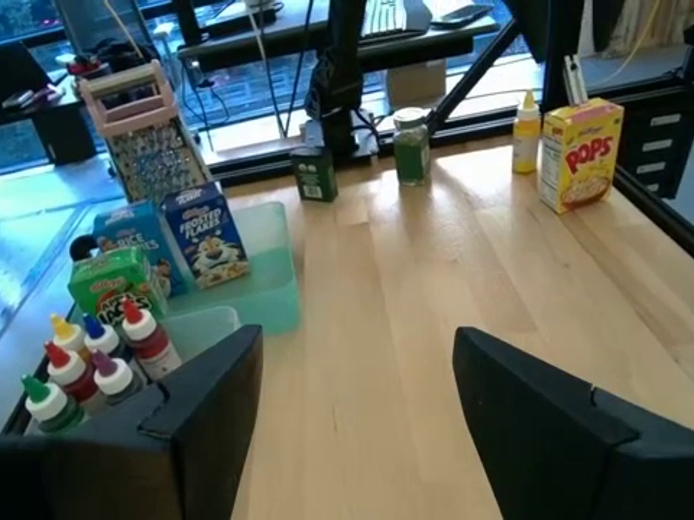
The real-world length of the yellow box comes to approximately 12.7 centimeters.
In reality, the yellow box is 8.5 centimeters wide.
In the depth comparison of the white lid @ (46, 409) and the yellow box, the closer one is the white lid.
